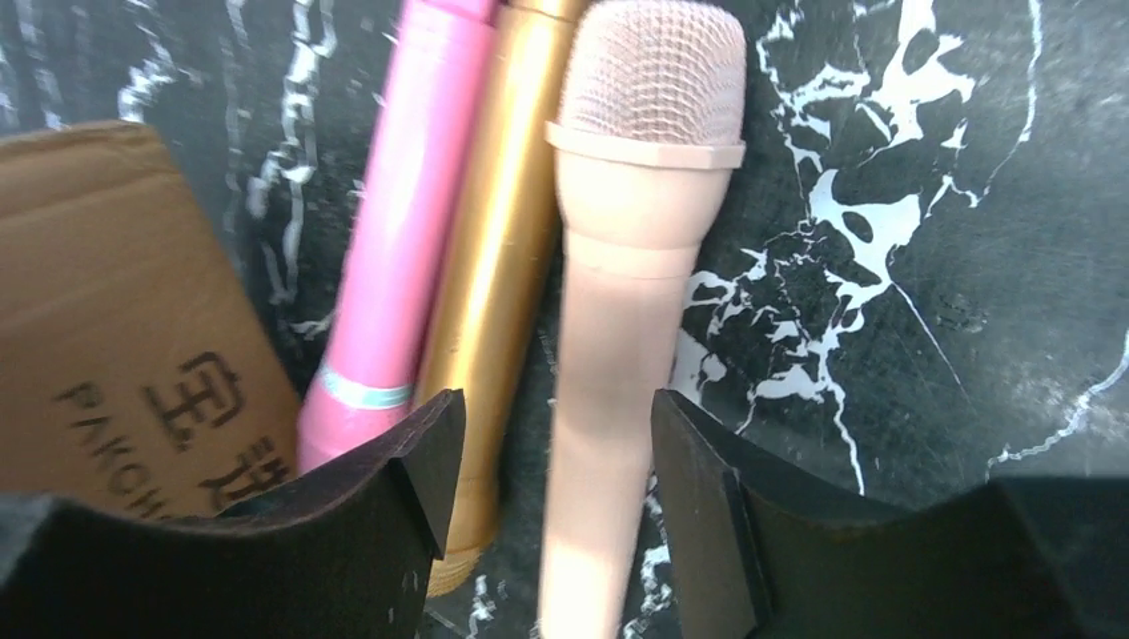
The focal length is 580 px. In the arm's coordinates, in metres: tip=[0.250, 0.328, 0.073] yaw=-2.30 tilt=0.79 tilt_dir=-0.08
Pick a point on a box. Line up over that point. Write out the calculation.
Box: at (151, 400)
Spot straight below the gripper: (580, 366)
Error right in the picture ≈ -0.145 m
Error up in the picture ≈ -0.022 m
Picture right, in the arm's axes = (cos(yaw), sin(yaw)) = (cos(-2.30), sin(-2.30)) = (-0.666, -0.746)
Picture up, in the arm's axes = (-sin(yaw), cos(yaw)) = (0.746, -0.666)
Move = error right * picture right + error up * picture up = -0.145 * (-0.666, -0.746) + (-0.022) * (0.746, -0.666) = (0.080, 0.123) m
Goal = tip + move = (0.250, 0.328) + (0.080, 0.123) = (0.330, 0.451) m
Distance to move = sqrt(0.080^2 + 0.123^2) = 0.147 m
Lined up before moving (within 0.02 m)? 0.147 >= 0.02, so no
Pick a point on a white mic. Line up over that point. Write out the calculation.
White mic: at (645, 133)
Spot straight below the gripper: (580, 366)
Error right in the picture ≈ 0.022 m
Error up in the picture ≈ 0.064 m
Picture right, in the arm's axes = (cos(yaw), sin(yaw)) = (cos(-2.30), sin(-2.30)) = (-0.666, -0.746)
Picture up, in the arm's axes = (-sin(yaw), cos(yaw)) = (0.746, -0.666)
Move = error right * picture right + error up * picture up = 0.022 * (-0.666, -0.746) + 0.064 * (0.746, -0.666) = (0.033, -0.059) m
Goal = tip + move = (0.250, 0.328) + (0.033, -0.059) = (0.283, 0.269) m
Distance to move = sqrt(0.033^2 + (-0.059)^2) = 0.068 m
Lined up before moving (within 0.02 m)? 0.068 >= 0.02, so no
